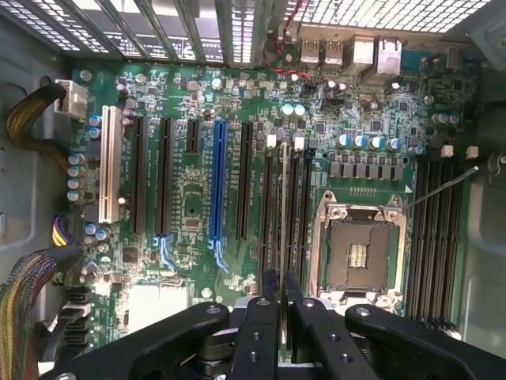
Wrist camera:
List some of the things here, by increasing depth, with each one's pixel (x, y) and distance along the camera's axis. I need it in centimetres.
multicolored cable bundle: [18, 294], 16.0 cm
multicolored cable bundle: [20, 119], 16.8 cm
multicolored cable bundle: [60, 237], 20.3 cm
red wire: [280, 50], 23.2 cm
green motherboard: [228, 176], 24.2 cm

